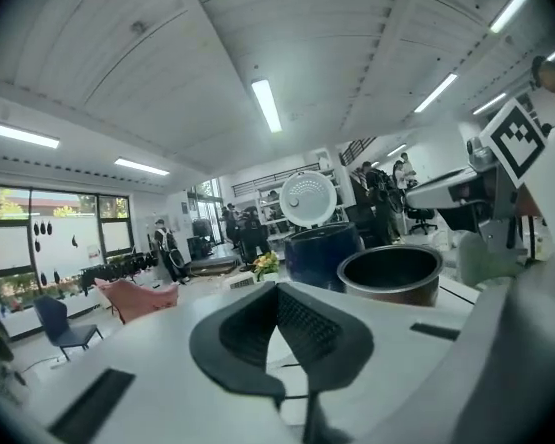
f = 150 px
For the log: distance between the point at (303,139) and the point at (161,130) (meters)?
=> Roughly 3.212 m in a straight line.
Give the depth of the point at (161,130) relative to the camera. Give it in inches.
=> 72.7 in from the camera.
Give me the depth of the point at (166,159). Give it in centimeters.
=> Close to 248.6 cm.
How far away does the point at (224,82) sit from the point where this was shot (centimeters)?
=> Looks like 137.3 cm.
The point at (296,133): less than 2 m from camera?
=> Nope
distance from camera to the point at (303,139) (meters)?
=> Approximately 3.577 m.
